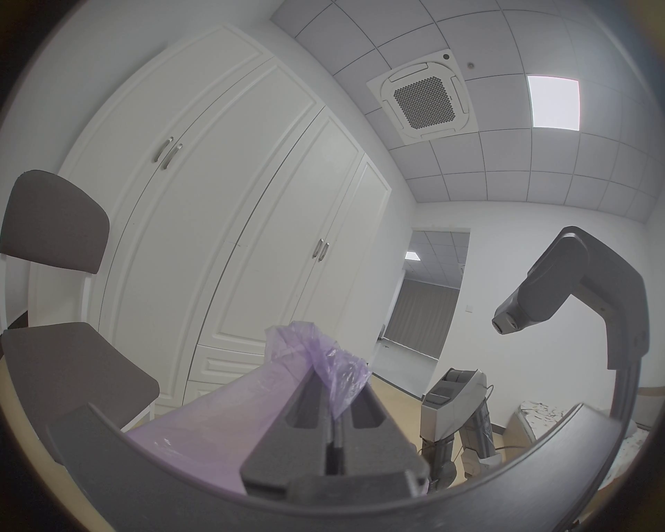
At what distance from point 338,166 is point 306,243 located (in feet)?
1.607

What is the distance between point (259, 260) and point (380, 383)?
2.300 meters

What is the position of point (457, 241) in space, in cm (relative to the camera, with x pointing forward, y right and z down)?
(342.7, 273.5, -54.5)

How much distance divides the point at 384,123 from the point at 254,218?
2.132 m

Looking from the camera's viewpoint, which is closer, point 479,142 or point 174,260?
point 174,260

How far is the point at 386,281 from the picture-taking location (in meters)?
2.539

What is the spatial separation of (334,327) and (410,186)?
266.3 centimetres

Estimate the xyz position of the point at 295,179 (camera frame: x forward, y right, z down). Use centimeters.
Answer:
(78.4, -17.2, -40.7)

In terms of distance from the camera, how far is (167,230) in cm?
47.7

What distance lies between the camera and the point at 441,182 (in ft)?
7.468

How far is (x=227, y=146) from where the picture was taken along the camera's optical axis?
55.7cm

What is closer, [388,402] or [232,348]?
[232,348]

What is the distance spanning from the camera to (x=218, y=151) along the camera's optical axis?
53.8cm

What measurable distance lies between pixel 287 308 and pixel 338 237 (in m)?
0.477

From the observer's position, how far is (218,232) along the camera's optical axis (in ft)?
1.983

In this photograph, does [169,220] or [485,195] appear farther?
[485,195]

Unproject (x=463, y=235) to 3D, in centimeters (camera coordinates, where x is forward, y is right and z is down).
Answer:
(305.6, 259.9, -61.8)

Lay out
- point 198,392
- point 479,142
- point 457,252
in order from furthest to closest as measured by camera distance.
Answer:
point 457,252, point 479,142, point 198,392

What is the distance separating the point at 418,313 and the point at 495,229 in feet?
14.294

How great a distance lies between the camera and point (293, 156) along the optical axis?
2.470ft

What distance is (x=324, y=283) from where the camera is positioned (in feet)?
3.288

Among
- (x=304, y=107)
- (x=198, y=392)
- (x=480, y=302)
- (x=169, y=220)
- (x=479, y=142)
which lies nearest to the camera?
(x=169, y=220)

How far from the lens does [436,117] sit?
1.354 metres
